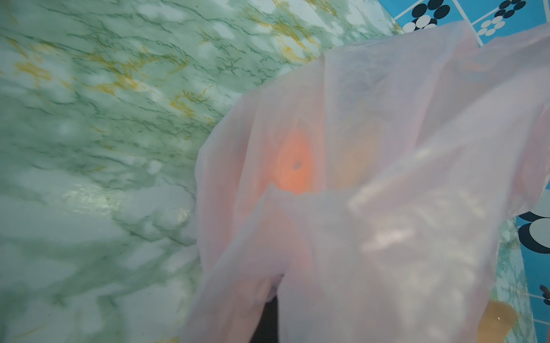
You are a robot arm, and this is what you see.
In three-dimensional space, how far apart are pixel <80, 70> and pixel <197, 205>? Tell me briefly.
Best guess: 10.3 cm.

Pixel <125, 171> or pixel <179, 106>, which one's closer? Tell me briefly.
Pixel <125, 171> is closest.

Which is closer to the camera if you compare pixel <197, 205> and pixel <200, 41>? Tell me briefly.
The nearer one is pixel <197, 205>.

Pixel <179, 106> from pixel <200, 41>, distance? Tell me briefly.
About 5.7 cm apart.

